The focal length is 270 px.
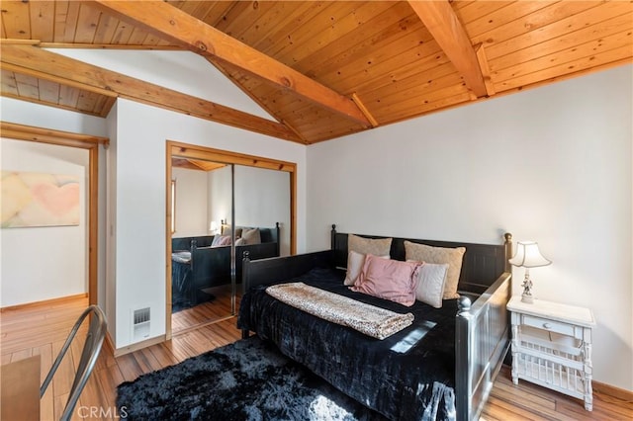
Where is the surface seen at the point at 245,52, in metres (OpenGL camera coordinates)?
(-0.53, 1.19, -2.02)

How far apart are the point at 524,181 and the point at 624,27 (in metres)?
1.12

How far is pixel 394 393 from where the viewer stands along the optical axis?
151cm

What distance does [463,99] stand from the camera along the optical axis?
8.56 feet

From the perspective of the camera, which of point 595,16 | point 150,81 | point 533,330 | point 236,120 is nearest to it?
point 595,16

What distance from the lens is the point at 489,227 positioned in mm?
2504

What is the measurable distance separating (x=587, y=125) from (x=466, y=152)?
2.76ft

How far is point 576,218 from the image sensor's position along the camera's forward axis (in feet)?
6.82

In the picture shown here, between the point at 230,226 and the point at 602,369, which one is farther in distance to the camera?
the point at 230,226

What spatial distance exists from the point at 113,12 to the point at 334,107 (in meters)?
1.88

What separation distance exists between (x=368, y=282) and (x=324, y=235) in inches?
56.8

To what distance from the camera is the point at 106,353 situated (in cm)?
249

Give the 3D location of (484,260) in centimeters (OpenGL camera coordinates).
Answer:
(157, -47, -250)

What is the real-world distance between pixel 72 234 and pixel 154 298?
2397mm

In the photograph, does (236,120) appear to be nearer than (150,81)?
No

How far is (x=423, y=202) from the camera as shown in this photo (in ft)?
9.62

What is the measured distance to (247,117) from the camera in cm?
345

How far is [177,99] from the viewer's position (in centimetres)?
285

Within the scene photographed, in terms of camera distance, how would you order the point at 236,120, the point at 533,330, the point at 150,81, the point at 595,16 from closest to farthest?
the point at 595,16, the point at 533,330, the point at 150,81, the point at 236,120

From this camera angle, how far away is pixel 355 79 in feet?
8.99

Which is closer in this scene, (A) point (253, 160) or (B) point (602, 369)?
(B) point (602, 369)

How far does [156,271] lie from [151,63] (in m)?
2.11

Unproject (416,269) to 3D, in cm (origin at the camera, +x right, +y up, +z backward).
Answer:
(92, -54, -246)
